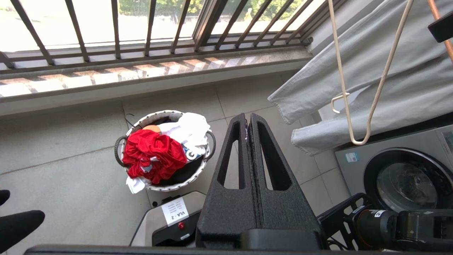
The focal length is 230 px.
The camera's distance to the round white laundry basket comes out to 111 centimeters.
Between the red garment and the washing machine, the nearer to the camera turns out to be the red garment.
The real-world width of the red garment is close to 25 centimeters.
